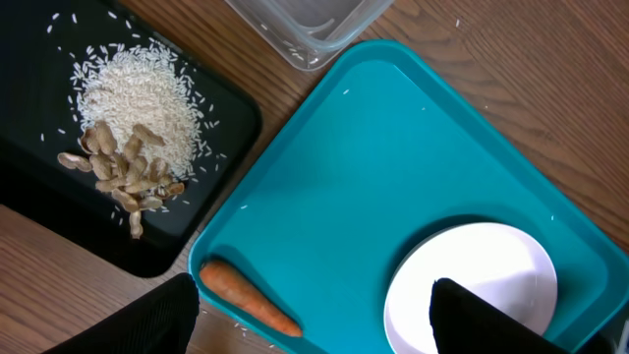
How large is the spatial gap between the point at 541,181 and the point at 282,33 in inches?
11.24

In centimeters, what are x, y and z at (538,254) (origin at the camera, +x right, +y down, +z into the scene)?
(23.0, 7.8, 32.6)

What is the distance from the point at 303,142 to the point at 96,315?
27.6 cm

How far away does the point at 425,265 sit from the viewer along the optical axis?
13.03 inches

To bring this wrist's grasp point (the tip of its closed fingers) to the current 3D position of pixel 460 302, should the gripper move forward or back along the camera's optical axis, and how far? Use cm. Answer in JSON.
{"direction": "back", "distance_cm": 1.7}

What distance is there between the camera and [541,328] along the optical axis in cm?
35.6

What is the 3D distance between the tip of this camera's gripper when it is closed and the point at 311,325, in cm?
27.8

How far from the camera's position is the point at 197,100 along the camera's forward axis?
0.929 feet

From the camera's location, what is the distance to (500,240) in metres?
0.33

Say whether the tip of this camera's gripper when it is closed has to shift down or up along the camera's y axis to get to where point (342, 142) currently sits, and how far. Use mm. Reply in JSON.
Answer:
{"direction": "up", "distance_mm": 68}

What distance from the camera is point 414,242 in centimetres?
33.0

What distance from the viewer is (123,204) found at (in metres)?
0.29

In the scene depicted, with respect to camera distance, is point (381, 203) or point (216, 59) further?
point (381, 203)

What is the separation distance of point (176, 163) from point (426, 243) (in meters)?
0.25

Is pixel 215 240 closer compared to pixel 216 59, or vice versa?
pixel 216 59

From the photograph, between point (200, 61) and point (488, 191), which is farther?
point (488, 191)

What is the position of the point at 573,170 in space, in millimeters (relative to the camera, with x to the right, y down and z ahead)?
(268, -8, 327)

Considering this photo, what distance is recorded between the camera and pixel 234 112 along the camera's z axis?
28.8 cm

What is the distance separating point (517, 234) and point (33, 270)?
1.584 ft

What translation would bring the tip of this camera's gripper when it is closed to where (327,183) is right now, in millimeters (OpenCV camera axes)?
(13, -29, 214)

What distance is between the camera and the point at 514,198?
32.7 cm

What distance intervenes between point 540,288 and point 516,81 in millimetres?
224

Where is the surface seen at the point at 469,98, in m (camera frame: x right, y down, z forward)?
(0.147, -0.076, 0.303)

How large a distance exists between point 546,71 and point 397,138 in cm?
15.8

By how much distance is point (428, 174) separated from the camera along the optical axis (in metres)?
0.31
